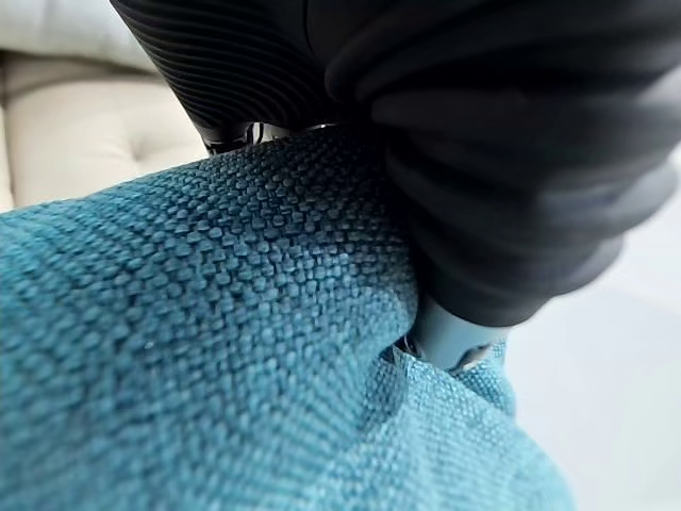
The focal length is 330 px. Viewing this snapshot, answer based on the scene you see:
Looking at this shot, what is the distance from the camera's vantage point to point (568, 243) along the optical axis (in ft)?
0.18

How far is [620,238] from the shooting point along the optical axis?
0.204 feet

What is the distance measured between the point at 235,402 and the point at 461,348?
0.05 metres

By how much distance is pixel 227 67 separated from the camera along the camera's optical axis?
82mm

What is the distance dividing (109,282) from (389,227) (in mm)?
49

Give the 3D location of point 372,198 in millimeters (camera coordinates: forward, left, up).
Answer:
(69, -5, 16)

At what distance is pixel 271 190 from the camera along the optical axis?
6.4 cm

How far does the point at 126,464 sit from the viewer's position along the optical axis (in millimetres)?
41

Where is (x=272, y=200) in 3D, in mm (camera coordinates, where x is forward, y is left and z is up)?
(63, 14, 14)

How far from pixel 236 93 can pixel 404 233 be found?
61mm

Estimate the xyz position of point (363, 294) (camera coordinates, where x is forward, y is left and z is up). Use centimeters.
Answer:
(6.3, -0.3, -0.4)

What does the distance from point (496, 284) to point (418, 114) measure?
34 millimetres

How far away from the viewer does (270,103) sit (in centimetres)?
9.1

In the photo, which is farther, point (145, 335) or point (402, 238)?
point (402, 238)

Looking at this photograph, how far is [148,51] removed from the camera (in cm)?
8.5

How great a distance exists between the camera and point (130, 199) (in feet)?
0.20

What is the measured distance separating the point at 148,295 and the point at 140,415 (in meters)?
0.02

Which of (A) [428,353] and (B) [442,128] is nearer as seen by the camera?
(B) [442,128]

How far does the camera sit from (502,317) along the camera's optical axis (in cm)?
6.9
